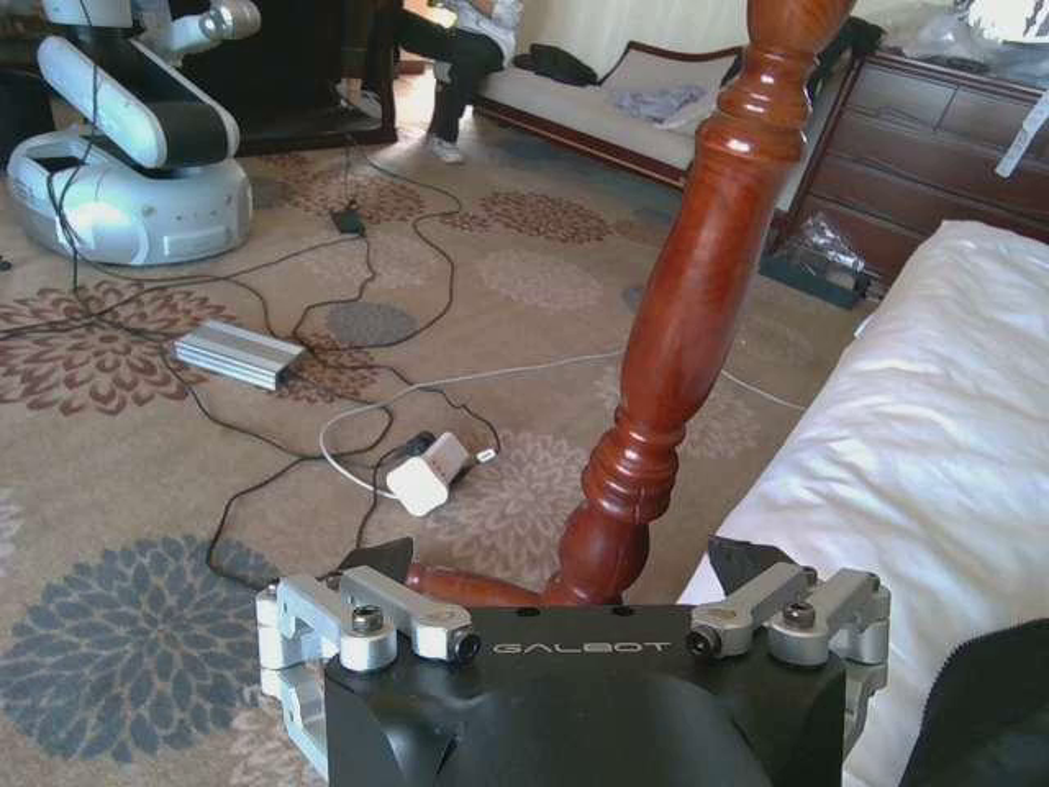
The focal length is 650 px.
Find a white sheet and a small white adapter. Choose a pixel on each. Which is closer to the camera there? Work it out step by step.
White sheet: pixel (908, 476), depth ~ 53.7 cm
Small white adapter: pixel (420, 482), depth ~ 121.0 cm
Compare the depths: 53.7 < 121.0
Closer to the camera: white sheet
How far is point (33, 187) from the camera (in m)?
1.648
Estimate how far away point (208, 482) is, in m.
1.206
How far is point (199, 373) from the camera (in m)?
1.460
